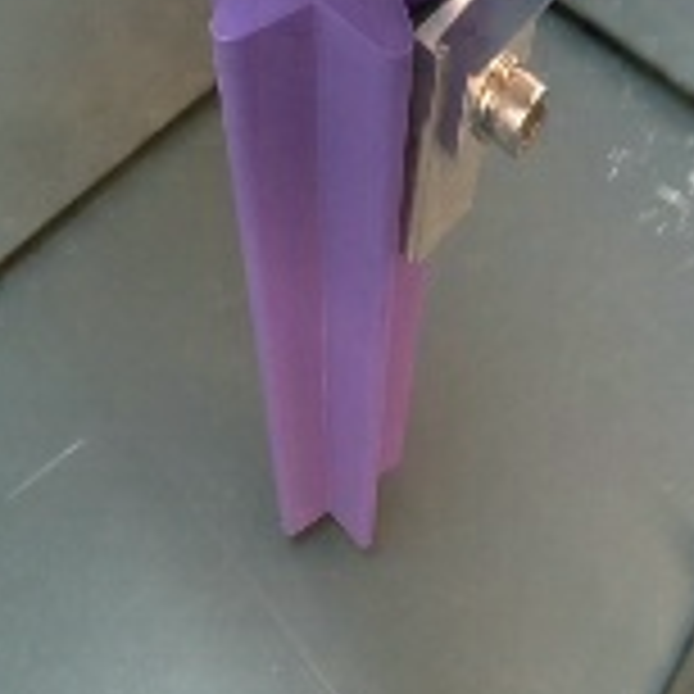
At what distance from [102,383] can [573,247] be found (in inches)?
7.49

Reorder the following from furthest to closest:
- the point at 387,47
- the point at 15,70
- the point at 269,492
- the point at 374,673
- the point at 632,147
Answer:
the point at 632,147
the point at 15,70
the point at 269,492
the point at 374,673
the point at 387,47

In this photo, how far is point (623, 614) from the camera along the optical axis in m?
0.230

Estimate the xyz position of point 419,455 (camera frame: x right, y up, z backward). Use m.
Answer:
(0.025, -0.028, -0.252)

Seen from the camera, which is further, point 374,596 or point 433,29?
point 374,596

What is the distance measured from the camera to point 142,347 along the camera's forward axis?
269 mm

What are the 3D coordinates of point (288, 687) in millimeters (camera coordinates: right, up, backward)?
(-18, -77, -219)

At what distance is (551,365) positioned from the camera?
0.879 feet

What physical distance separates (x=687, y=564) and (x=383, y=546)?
99 millimetres

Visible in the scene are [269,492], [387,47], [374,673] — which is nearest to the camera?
[387,47]

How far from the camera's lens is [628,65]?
338mm

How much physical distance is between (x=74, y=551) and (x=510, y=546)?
144mm

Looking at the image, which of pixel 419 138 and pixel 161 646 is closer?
pixel 419 138

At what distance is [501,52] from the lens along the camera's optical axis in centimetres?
11.1

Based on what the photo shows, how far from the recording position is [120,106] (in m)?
0.298

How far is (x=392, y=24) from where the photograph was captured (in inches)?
4.22

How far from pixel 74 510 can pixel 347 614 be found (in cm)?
9.7

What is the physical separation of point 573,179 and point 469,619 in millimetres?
153

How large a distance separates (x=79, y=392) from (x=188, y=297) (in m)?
0.049

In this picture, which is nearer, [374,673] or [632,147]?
[374,673]

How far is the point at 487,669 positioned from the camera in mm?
223

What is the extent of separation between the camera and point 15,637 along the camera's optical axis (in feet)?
0.735

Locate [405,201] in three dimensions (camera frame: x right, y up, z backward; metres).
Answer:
(0.011, 0.020, -0.132)
